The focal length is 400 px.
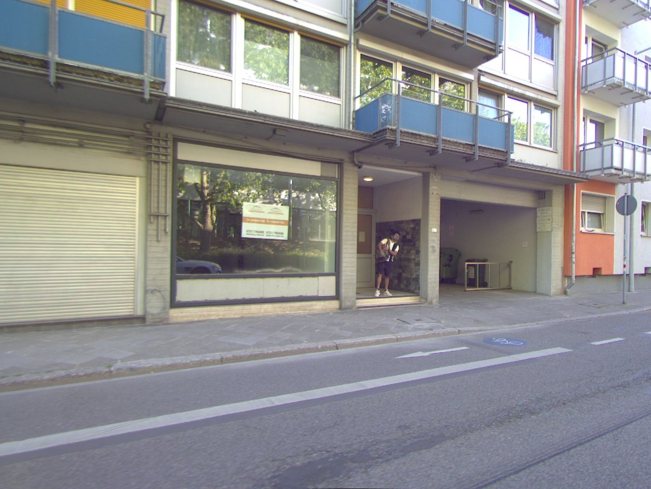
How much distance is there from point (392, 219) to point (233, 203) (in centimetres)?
651

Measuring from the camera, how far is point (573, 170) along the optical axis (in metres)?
11.8

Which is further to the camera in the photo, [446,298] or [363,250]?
[363,250]

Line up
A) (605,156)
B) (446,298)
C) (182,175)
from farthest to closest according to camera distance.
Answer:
(605,156) > (446,298) > (182,175)

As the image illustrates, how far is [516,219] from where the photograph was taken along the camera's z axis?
14.0 m

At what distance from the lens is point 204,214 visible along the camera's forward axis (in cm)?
2138

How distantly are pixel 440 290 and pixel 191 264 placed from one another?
45.0 feet

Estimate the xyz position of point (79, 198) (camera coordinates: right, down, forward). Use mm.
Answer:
(-4177, -755, 7165)

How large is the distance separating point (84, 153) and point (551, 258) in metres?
13.0

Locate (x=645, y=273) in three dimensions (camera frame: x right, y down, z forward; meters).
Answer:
(13.16, 1.13, 15.54)

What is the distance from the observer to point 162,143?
300 inches

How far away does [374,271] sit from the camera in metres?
10.2

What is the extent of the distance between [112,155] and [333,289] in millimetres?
5057

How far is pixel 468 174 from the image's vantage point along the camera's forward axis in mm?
11023

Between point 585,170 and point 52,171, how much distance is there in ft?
47.1

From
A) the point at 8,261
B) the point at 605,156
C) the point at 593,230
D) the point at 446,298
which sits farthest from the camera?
the point at 593,230

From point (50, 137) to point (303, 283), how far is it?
17.0 ft

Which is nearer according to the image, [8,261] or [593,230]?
[8,261]

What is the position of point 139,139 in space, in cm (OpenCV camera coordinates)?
(-333, -182, 751)

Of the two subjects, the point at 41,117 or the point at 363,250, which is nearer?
the point at 41,117

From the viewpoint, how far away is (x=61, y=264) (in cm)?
706

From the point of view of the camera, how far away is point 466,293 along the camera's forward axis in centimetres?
1203

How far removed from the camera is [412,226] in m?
10.8
